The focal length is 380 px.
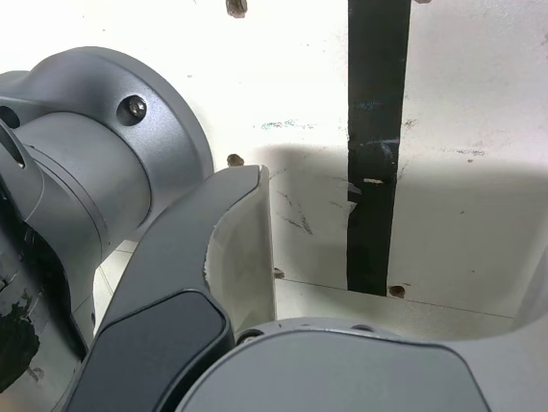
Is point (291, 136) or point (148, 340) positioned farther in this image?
point (291, 136)

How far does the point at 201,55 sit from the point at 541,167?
0.452 feet

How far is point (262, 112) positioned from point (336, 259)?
0.084 m

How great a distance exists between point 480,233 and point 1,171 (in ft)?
0.578

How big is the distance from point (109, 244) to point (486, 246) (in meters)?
0.162

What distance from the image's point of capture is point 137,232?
0.660 feet

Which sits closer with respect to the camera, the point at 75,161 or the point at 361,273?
the point at 75,161

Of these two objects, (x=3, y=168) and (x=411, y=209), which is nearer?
(x=3, y=168)

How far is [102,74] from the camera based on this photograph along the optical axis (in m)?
0.157

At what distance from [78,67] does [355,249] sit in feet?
0.497

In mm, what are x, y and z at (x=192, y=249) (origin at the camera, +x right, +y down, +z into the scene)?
(-18, 10, 83)

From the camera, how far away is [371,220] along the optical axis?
6.87 inches

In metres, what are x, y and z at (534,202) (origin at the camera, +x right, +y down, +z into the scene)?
(0.101, -0.001, 0.147)

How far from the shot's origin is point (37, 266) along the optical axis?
0.125m

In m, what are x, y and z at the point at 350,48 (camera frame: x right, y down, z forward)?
(0.028, -0.057, 0.136)

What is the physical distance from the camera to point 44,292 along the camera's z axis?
0.424 feet

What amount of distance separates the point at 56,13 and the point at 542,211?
0.723ft

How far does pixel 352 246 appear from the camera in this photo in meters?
0.186

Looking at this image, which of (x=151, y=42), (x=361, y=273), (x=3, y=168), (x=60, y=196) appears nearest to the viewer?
(x=3, y=168)

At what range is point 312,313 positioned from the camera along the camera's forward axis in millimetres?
225

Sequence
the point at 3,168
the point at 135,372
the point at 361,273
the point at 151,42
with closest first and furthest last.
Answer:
the point at 135,372, the point at 3,168, the point at 151,42, the point at 361,273

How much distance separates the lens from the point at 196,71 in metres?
0.159

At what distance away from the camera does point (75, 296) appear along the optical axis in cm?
14.0
